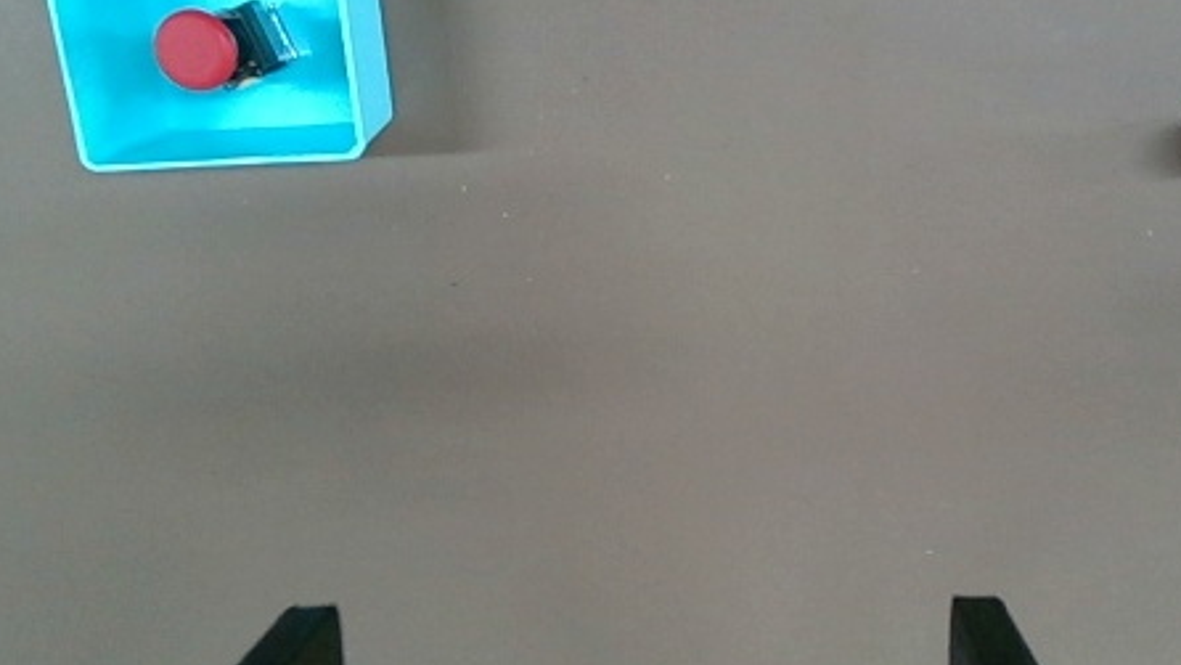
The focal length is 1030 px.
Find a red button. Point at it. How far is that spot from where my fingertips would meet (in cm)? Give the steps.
Where the fingertips would meet: at (653, 624), depth: about 16.4 cm
Red button: at (194, 41), depth: about 48.4 cm
Ahead = object depth - fingertip depth = 48.4 - 16.4 = 32.0 cm
Right of the fingertips: about -23.8 cm
Down from the fingertips: about -15.5 cm
Straight-line distance = sqrt(ahead^2 + right^2 + down^2) = sqrt(32.0^2 + (-23.8)^2 + (-15.5)^2) = 42.8 cm
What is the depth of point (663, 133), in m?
0.57
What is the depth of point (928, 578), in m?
0.64
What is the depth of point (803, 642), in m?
0.65
